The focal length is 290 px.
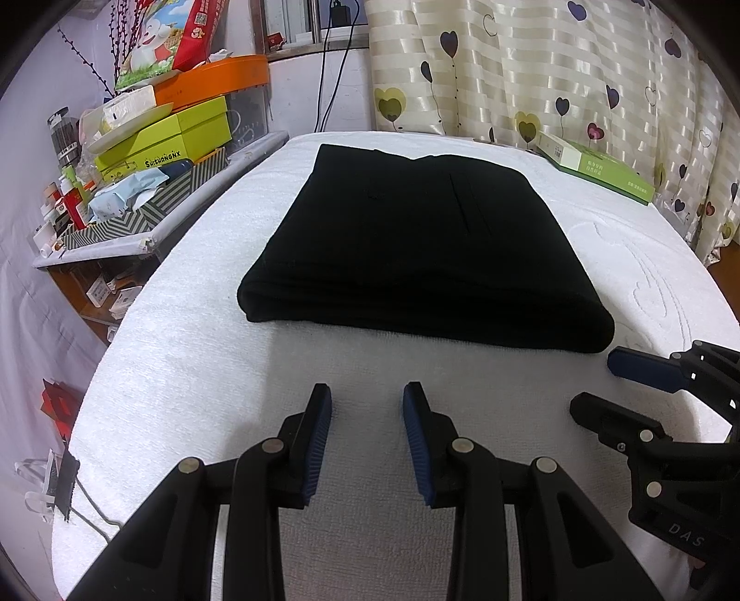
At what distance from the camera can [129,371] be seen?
0.444ft

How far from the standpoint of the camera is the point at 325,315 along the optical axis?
0.481 ft

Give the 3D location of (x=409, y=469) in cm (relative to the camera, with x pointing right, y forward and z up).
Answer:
(1.8, 10.4, -6.1)

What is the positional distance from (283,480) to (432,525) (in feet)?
0.211

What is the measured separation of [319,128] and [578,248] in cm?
62.2

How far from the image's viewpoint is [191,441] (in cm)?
11.1

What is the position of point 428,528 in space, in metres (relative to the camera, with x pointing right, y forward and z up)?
(0.025, 0.088, -0.082)

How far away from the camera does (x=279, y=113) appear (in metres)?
0.548

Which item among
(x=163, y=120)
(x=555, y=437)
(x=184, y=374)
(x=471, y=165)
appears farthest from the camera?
(x=163, y=120)

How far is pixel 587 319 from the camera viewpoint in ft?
0.383

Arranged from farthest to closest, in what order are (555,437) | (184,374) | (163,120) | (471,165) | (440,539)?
(163,120)
(471,165)
(184,374)
(555,437)
(440,539)

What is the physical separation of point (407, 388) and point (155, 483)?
0.439 ft

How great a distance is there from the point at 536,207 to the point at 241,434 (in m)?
0.247

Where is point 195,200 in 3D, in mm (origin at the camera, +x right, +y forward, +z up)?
(-253, 344, 176)

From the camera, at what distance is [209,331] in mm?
153

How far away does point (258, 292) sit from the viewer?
0.140 metres

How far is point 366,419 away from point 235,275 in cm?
13.5

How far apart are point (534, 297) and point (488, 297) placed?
0.91 inches

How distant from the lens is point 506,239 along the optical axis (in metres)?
0.151

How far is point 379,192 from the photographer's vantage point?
0.188 meters

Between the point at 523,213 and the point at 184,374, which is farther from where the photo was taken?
the point at 523,213

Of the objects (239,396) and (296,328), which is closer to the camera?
(239,396)

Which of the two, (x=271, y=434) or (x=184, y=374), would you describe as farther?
(x=184, y=374)
